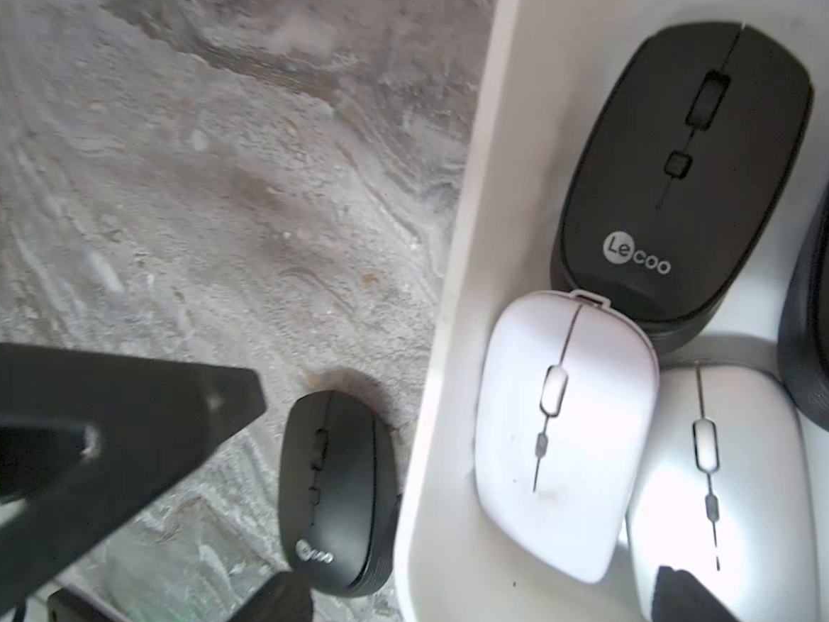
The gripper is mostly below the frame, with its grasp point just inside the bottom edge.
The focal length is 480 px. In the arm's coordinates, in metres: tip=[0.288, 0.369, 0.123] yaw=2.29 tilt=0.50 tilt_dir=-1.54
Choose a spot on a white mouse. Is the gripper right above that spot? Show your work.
White mouse: pixel (561, 434)
Going straight down, the gripper lands at: (566, 462)
Error right in the image ≈ -0.002 m
Error up in the image ≈ 0.010 m
Image right, in the arm's axes = (cos(yaw), sin(yaw)) = (cos(2.29), sin(2.29)) = (-0.659, 0.752)
Image up, in the arm's axes = (-sin(yaw), cos(yaw)) = (-0.752, -0.659)
Move = error right × image right + error up × image up = -0.002 × (-0.659, 0.752) + 0.010 × (-0.752, -0.659) = (-0.006, -0.008) m
Goal = tip + move = (0.288, 0.369) + (-0.006, -0.008) = (0.282, 0.361) m
Length of the move = √((-0.006)² + (-0.008)²) = 0.010 m
Lined up (within 0.02 m)? 0.010 < 0.02, so yes
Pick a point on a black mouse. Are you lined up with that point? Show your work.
Black mouse: pixel (336, 493)
Going straight down, the gripper lands at: (566, 462)
Error right in the image ≈ -0.108 m
Error up in the image ≈ -0.038 m
Image right, in the arm's axes = (cos(yaw), sin(yaw)) = (cos(2.29), sin(2.29)) = (-0.659, 0.752)
Image up, in the arm's axes = (-sin(yaw), cos(yaw)) = (-0.752, -0.659)
Move = error right × image right + error up × image up = -0.108 × (-0.659, 0.752) + (-0.038) × (-0.752, -0.659) = (0.100, -0.056) m
Goal = tip + move = (0.288, 0.369) + (0.100, -0.056) = (0.388, 0.313) m
Length of the move = √(0.100² + (-0.056)²) = 0.115 m
Lined up (within 0.02 m)? 0.115 ≥ 0.02, so no
